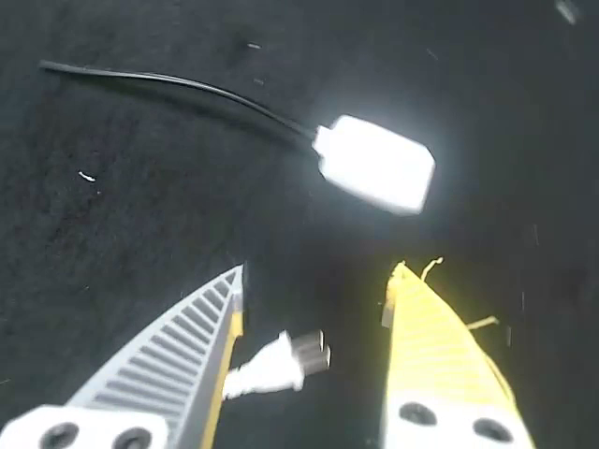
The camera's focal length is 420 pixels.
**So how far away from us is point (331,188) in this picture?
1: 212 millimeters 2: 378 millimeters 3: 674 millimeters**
1

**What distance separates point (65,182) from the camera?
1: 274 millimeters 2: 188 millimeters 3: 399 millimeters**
2

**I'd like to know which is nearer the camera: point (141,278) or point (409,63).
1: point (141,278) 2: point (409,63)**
1

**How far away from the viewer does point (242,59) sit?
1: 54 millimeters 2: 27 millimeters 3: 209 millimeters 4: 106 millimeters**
3

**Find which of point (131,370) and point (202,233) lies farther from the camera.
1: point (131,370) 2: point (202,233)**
2

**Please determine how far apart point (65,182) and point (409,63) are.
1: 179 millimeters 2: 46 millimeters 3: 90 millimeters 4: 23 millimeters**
1

